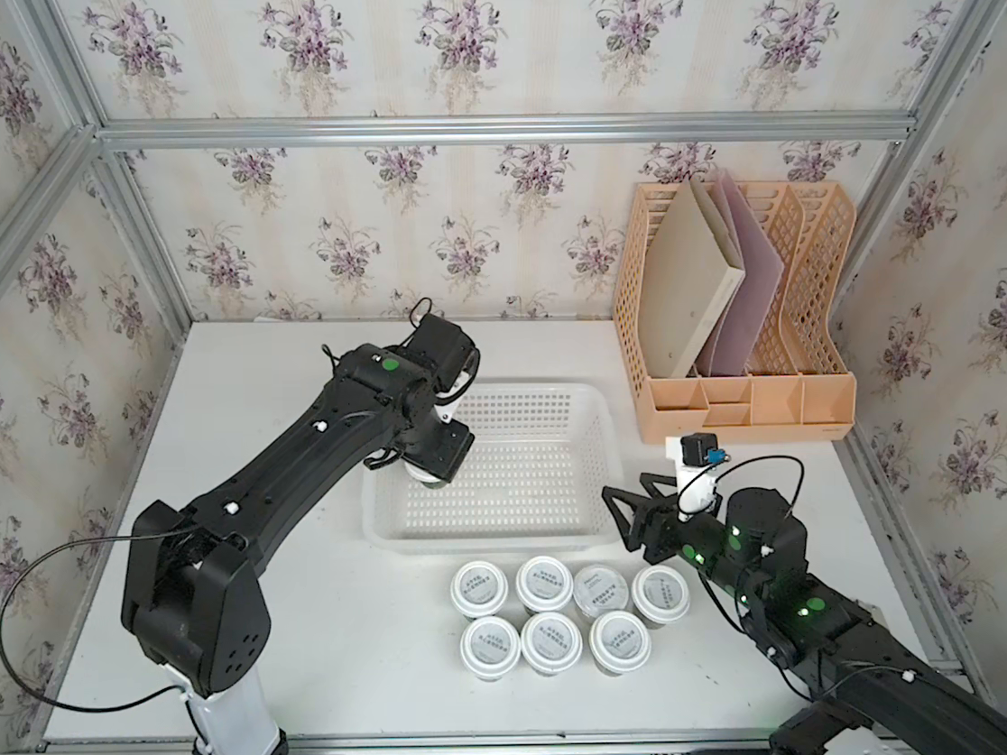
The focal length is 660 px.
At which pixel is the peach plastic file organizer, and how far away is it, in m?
(725, 293), 0.901 m
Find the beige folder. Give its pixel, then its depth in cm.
(693, 248), 95.9 cm
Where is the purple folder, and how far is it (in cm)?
(728, 344), 105.4 cm
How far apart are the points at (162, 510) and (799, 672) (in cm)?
55.9
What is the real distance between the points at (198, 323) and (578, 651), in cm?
90.7
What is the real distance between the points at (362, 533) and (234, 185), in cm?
61.0
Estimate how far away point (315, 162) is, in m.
1.04
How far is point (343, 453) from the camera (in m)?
0.54
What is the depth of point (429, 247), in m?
1.17
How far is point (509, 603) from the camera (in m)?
0.83
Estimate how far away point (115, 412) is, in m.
1.05
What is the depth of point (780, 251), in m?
1.08
